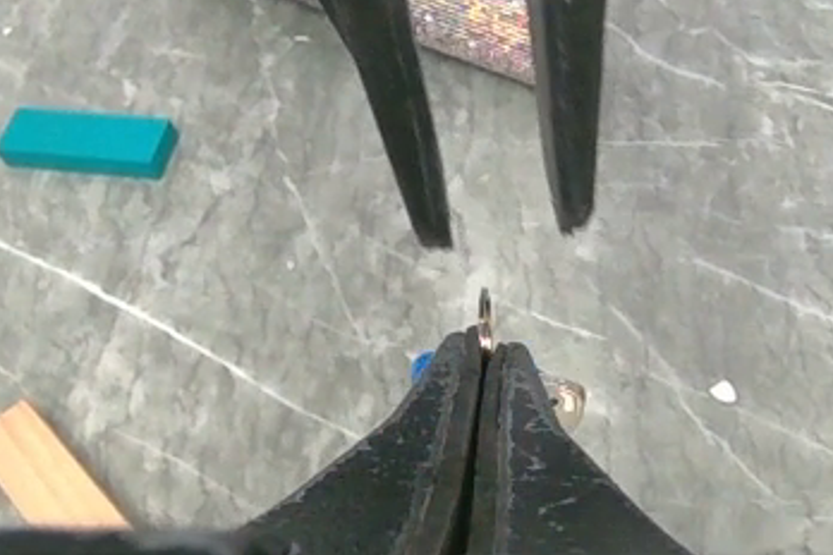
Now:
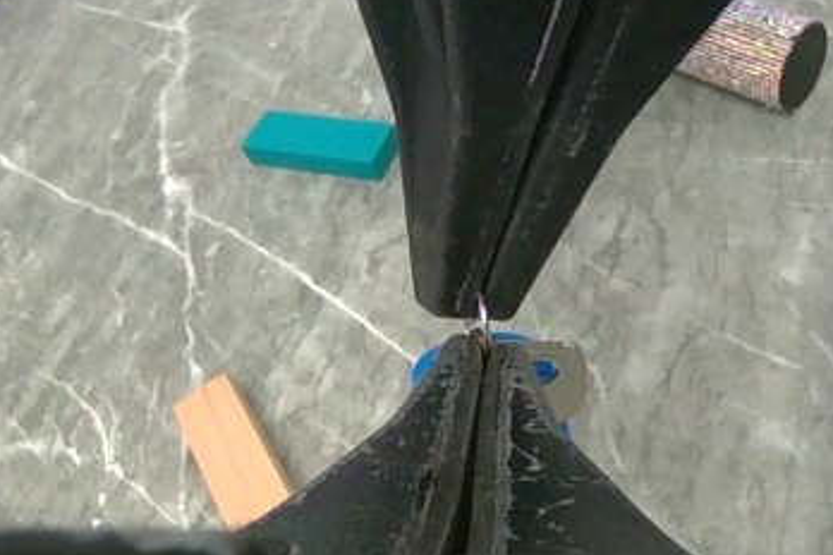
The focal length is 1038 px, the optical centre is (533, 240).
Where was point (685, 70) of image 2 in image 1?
[469, 57]
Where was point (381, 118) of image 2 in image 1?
[152, 112]
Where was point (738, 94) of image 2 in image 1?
[514, 79]
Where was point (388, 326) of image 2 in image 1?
[196, 332]
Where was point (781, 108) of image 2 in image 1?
hidden
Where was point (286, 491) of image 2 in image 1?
[118, 515]
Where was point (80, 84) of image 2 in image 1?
out of view
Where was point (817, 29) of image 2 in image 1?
hidden
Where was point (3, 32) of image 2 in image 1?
out of view
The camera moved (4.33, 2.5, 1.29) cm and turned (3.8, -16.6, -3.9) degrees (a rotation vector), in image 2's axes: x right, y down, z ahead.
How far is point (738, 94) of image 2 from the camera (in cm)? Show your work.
In image 1: (514, 79)
Lens distortion: small
Without the rotation = (514, 79) rotated by (-3.8, 16.6, 3.9) degrees = (830, 154)
Shift in x = 830 - 738 = 92 px
Pixels from centre = 830 - 533 = 297 px
Depth = (focal length · move right - pixels from centre · move ahead) / shift = (1038 · 4.33 - 297 · 1.29) / 92 = (4494.54 - 383.13) / 92 = 4111.41 / 92 = 44.7 cm
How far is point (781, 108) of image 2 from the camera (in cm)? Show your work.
In image 1: hidden, so can't triangulate
Depth ≈ 43.0 cm
